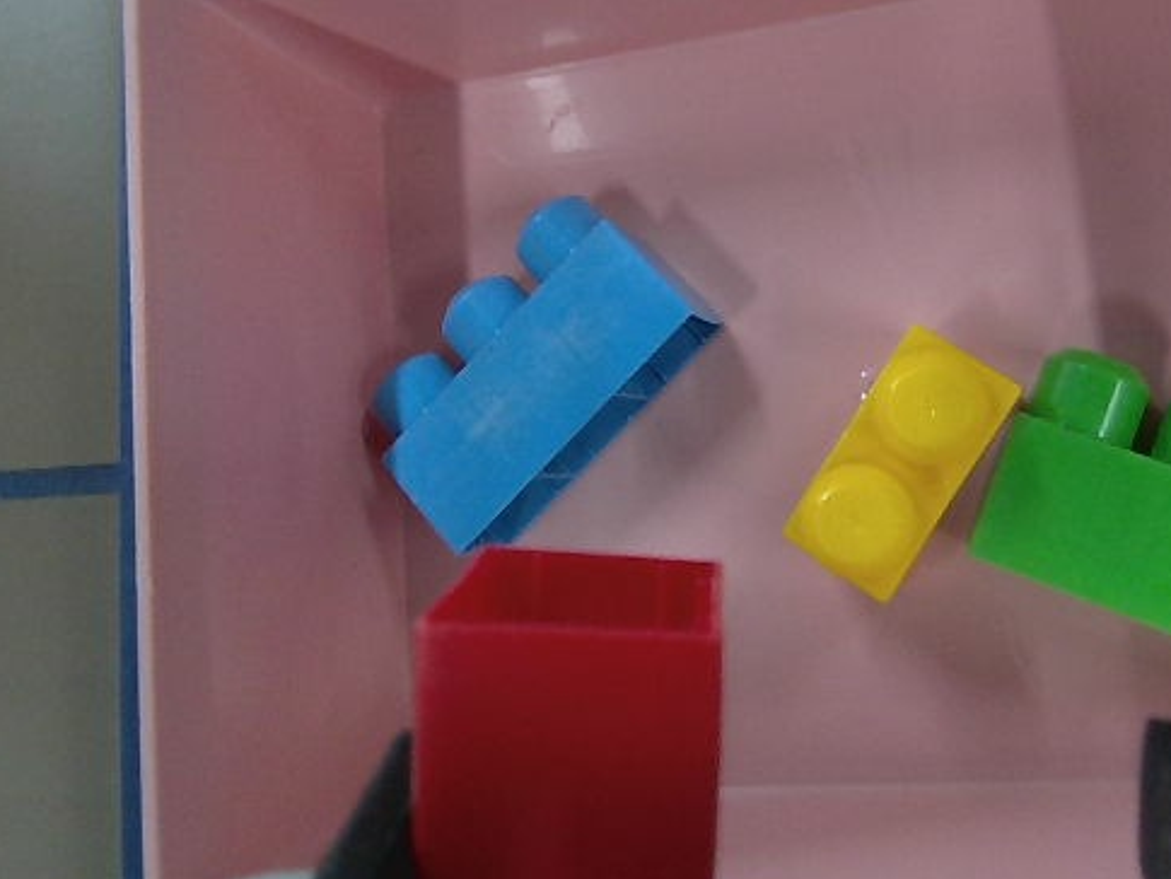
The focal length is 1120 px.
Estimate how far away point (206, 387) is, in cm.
26.8
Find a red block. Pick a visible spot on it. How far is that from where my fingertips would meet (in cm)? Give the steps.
Where the fingertips would meet: at (793, 753), depth: about 16.0 cm
Red block: at (563, 732), depth: about 11.8 cm
Ahead = object depth - fingertip depth = 11.8 - 16.0 = -4.2 cm
Right of the fingertips: about -2.7 cm
Down from the fingertips: about -1.7 cm
Straight-line distance = sqrt(ahead^2 + right^2 + down^2) = sqrt((-4.2)^2 + (-2.7)^2 + (-1.7)^2) = 5.3 cm
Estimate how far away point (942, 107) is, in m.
0.312
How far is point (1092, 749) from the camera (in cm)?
29.5
